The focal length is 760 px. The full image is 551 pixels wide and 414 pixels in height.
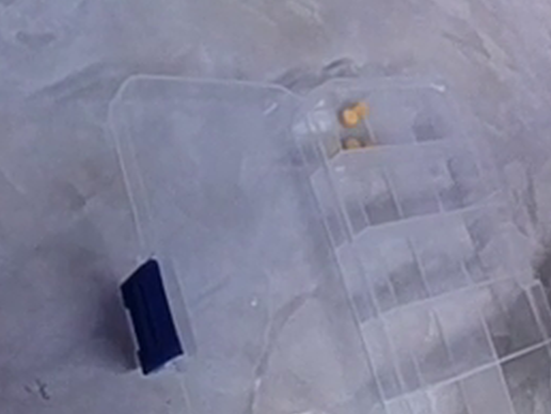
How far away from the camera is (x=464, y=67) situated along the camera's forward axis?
0.997 feet

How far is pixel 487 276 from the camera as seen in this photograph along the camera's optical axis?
262 mm

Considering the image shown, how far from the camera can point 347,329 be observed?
22.7cm

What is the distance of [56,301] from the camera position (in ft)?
0.624

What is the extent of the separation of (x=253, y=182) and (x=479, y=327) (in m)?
0.093

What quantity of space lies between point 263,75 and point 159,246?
76 mm

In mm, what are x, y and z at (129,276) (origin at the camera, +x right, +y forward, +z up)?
(-39, 202, -19)

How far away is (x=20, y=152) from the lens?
0.662 feet

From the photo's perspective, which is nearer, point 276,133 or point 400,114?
point 276,133

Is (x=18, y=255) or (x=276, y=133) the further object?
(x=276, y=133)

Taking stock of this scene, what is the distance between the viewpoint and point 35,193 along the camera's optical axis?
0.654ft

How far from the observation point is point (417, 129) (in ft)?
0.904

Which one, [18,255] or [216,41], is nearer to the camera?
[18,255]

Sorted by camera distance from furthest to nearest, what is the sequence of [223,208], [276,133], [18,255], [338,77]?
[338,77], [276,133], [223,208], [18,255]

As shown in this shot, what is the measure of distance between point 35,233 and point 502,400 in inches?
6.31

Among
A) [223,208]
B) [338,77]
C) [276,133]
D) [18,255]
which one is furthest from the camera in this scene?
[338,77]

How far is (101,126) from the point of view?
0.710ft

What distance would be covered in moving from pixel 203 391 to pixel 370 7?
0.169 m

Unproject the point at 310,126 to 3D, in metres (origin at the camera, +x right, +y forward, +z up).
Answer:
(0.012, 0.253, 0.027)

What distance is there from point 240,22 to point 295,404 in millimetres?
131

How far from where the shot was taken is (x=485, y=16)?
327mm

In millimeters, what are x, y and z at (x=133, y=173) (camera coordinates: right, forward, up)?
(-41, 215, 9)

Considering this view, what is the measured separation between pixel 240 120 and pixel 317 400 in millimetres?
91
